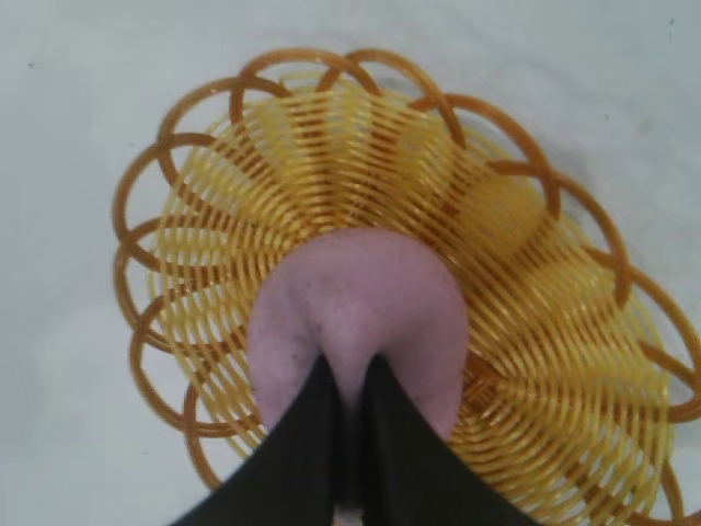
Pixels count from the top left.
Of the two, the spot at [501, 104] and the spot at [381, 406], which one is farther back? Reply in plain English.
The spot at [501, 104] is further away.
